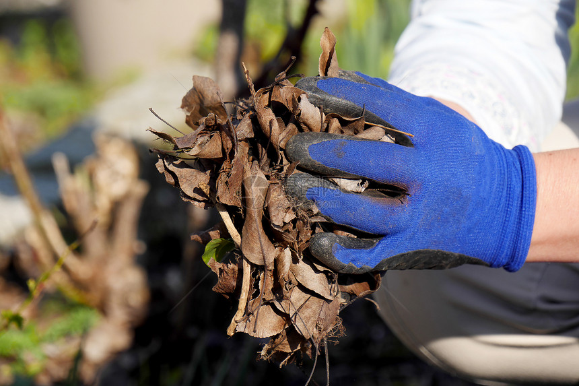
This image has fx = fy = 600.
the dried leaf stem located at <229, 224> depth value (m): 0.44
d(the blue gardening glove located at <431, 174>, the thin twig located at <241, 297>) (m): 0.17
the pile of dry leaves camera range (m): 0.43
